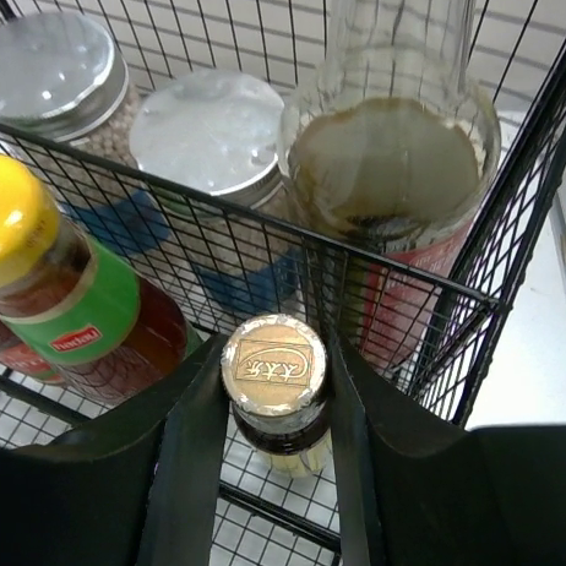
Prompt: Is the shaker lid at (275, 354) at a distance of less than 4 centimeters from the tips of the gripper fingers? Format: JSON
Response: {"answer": true}

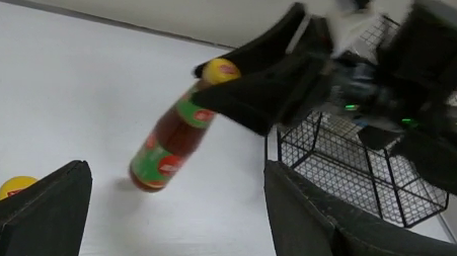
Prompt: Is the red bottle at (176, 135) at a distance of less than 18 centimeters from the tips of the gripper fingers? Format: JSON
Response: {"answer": false}

